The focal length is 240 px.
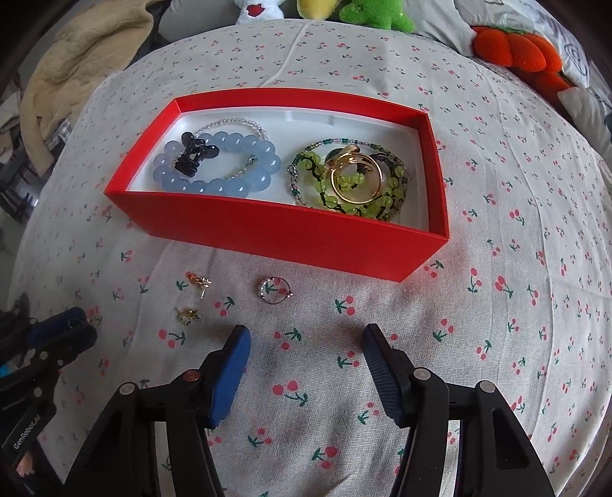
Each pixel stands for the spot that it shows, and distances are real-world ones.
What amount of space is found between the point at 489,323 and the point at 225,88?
1.083 ft

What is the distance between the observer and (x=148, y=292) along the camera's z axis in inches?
5.06

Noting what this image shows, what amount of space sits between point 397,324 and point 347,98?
135mm

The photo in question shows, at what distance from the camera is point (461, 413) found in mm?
58

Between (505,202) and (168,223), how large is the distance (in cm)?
25.1

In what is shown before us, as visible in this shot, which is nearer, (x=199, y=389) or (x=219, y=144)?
(x=199, y=389)

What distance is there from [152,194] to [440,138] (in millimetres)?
218

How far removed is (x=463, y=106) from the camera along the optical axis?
189 millimetres

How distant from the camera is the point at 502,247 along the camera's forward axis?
5.14 inches

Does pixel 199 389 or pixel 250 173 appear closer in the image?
pixel 199 389

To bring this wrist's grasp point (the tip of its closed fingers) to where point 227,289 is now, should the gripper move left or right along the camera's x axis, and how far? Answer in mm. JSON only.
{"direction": "left", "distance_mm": 47}

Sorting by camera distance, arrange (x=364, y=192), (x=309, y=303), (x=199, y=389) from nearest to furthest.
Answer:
(x=199, y=389)
(x=364, y=192)
(x=309, y=303)

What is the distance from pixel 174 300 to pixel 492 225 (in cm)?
23.1

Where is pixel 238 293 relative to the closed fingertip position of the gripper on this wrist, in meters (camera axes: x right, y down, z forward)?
(-0.040, -0.023, 0.001)

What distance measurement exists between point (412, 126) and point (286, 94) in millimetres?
82

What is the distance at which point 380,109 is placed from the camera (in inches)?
4.51

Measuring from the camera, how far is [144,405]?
0.189ft

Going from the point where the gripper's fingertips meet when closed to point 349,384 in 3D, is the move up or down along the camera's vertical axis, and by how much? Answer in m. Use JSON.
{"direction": "down", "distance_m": 0.023}

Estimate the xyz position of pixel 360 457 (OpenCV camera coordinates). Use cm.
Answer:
(2.8, 9.8, 9.1)

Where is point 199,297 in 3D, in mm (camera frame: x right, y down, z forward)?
(-64, 17, 130)

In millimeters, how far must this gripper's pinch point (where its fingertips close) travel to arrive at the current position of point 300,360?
18

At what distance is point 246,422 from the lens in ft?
0.338

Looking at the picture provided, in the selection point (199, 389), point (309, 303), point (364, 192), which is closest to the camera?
point (199, 389)

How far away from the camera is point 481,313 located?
4.51 inches

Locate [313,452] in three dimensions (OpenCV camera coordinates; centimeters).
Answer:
(0.3, 9.4, 9.5)

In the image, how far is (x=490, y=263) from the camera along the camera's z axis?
0.128m
